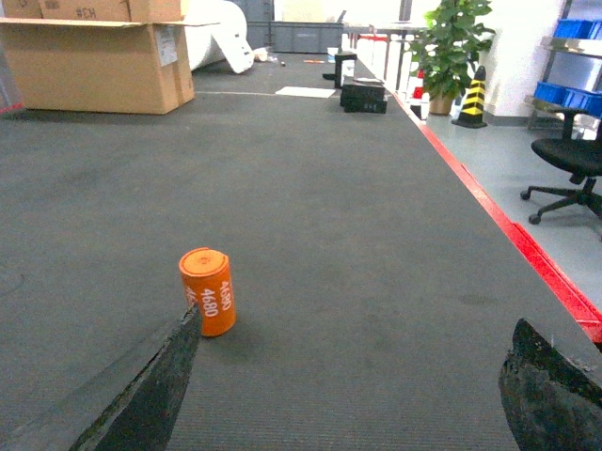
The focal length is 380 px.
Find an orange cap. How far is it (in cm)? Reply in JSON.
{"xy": [209, 290], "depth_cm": 34.9}
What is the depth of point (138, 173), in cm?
75.3
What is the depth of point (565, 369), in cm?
7.7
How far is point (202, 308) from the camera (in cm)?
35.7
